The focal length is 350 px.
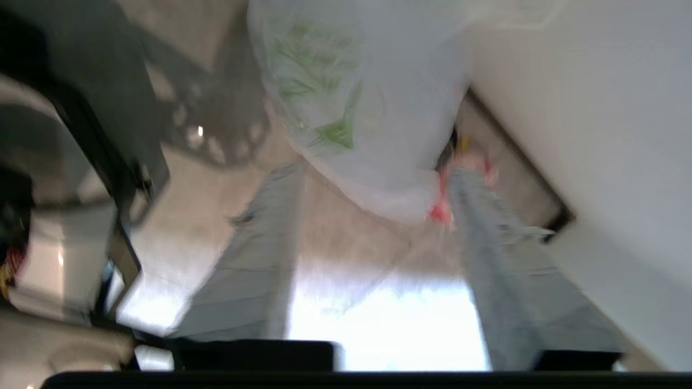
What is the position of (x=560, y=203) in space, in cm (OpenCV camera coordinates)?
(65.7, 2.4, 106.9)

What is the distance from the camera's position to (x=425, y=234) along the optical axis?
95.3cm

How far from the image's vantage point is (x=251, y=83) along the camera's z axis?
0.687 meters

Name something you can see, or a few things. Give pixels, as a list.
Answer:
- bag [356,108]

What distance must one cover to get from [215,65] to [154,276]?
47.0cm

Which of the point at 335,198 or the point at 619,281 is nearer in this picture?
the point at 335,198

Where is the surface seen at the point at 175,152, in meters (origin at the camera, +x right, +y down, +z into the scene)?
(-0.335, -0.085, 0.681)

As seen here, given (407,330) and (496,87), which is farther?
(407,330)

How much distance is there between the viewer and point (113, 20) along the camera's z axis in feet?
1.895

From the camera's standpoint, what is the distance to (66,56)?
57.9 cm

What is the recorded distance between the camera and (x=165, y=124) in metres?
0.660

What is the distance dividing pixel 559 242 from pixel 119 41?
4.240 ft

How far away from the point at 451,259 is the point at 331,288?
1.196 ft

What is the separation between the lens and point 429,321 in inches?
43.73

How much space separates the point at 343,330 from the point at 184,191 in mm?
587

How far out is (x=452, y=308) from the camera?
1124 mm

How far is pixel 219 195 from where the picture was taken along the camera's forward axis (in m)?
0.743

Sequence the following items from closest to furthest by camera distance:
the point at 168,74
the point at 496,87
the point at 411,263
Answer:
1. the point at 168,74
2. the point at 496,87
3. the point at 411,263
